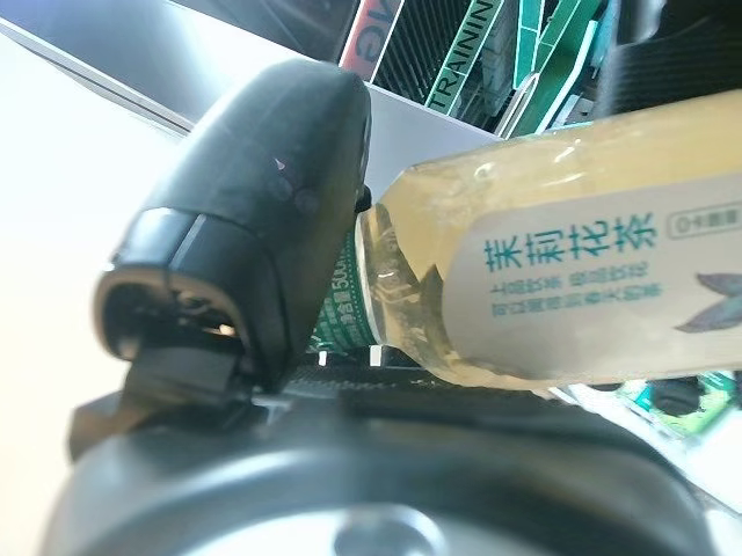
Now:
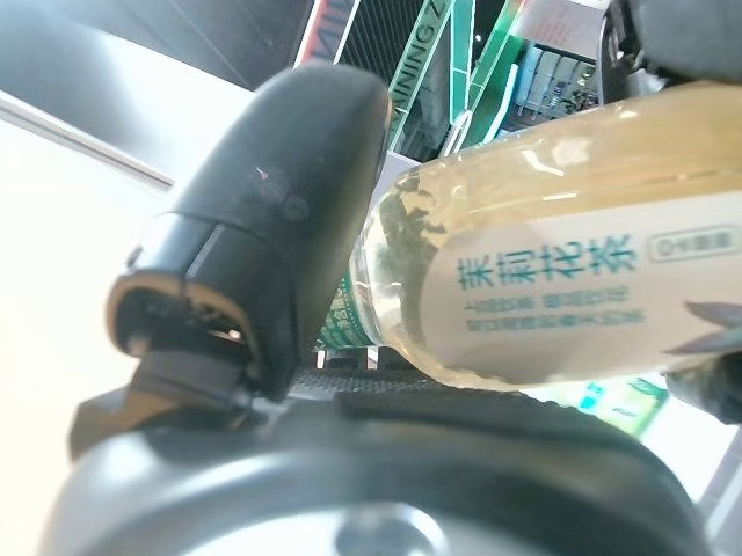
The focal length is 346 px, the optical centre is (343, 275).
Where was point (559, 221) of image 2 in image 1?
moved
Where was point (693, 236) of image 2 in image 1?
moved
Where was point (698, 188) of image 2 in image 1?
moved
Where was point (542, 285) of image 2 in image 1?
moved
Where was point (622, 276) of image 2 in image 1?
moved
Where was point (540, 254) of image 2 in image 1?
moved
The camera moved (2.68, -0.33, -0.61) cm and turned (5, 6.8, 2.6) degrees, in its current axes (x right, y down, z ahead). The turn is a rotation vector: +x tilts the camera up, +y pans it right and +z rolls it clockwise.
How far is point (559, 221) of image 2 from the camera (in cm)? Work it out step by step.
Same point in image 1: it moved, so can't triangulate
Depth by eye ≈ 7.5 cm
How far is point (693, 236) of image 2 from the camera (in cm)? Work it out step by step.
Same point in image 1: it moved, so can't triangulate
Depth by eye ≈ 6.9 cm
